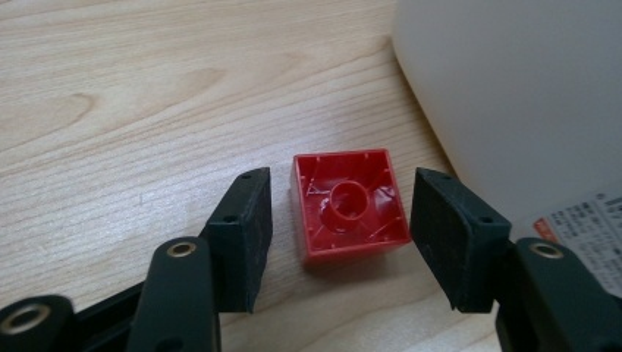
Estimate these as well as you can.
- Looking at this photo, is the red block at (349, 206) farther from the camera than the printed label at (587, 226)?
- yep
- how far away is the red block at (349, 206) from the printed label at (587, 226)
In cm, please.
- 6.0 cm
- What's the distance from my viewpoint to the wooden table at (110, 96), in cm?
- 12.4 cm
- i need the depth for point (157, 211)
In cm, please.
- 10.9 cm
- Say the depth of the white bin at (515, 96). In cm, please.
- 8.5 cm
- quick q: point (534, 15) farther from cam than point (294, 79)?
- nope
